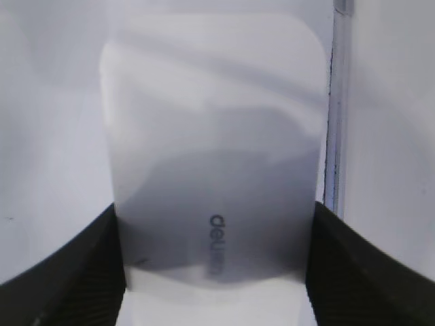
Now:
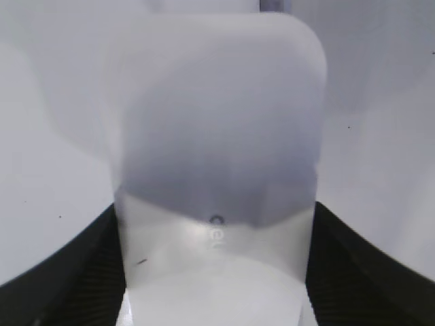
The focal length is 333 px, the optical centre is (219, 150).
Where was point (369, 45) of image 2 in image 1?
[388, 173]
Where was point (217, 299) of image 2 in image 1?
hidden
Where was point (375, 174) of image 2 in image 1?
hidden
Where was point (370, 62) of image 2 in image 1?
[389, 184]
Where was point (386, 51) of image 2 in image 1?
[398, 179]
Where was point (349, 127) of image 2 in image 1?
[376, 225]
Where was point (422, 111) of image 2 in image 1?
[423, 220]
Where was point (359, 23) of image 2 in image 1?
[382, 160]
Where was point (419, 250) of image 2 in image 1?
out of view
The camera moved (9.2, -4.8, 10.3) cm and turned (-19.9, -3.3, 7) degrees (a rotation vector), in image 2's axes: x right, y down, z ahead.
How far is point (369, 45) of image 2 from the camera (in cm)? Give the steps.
Same point in image 1: (388, 173)
Lens distortion: small
Without the rotation = (388, 173) rotated by (19.9, 3.3, -7) degrees = (416, 29)
Parallax in x = 416 - 369 = 47 px
Pixels from centre = 416 - 219 = 197 px
Depth = (focal length × move right - pixels from centre × move ahead) / parallax = (333 × 9.2 - 197 × 10.3) / 47 = (3063.6 - 2029.1) / 47 = 1034.5 / 47 = 22.0 cm
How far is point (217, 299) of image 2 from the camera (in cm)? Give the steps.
Same point in image 1: hidden, so can't triangulate
Depth ≈ 11.8 cm
